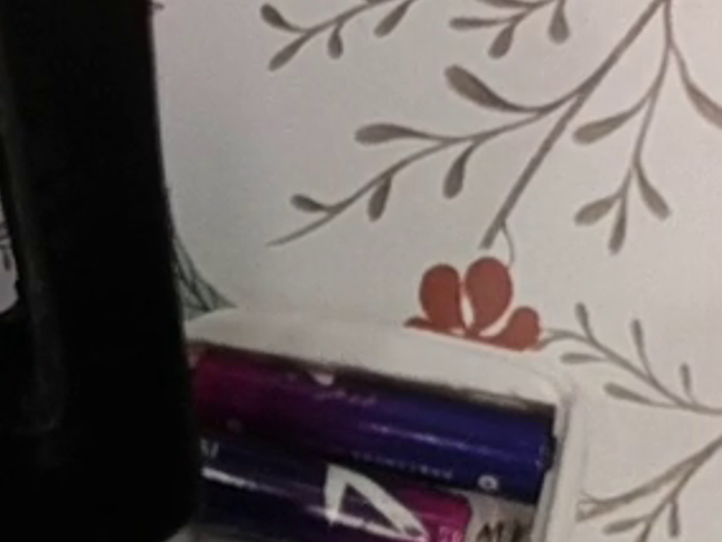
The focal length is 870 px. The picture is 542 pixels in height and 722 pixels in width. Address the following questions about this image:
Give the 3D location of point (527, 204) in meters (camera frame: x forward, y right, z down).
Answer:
(0.117, 0.023, -0.009)

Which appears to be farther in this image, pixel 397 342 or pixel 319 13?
pixel 319 13

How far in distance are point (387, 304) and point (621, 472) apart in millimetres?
38

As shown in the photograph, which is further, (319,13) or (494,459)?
(319,13)

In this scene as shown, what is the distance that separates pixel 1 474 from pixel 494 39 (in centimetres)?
9.6

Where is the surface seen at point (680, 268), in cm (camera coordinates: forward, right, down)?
(11.1, 4.2, -0.1)

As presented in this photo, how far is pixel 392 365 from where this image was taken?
0.10 meters

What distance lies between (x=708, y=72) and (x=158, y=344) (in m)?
0.09

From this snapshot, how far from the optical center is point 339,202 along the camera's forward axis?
12.2cm

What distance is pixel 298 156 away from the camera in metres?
0.13

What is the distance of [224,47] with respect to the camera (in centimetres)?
13.6

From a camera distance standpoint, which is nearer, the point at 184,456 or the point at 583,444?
the point at 184,456

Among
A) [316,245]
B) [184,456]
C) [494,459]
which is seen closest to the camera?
[184,456]

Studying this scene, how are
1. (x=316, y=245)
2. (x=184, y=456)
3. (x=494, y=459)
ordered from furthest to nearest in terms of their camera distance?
(x=316, y=245), (x=494, y=459), (x=184, y=456)

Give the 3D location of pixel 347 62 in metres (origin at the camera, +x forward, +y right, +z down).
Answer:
(0.130, -0.002, -0.032)

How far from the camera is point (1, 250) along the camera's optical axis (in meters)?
0.13

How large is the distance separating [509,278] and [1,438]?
2.83 inches

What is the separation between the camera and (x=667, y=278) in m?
0.11

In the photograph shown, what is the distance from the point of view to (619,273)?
112 mm

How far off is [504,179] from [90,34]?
3.02 inches

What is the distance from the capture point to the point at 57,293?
5.8cm

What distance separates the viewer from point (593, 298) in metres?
0.11
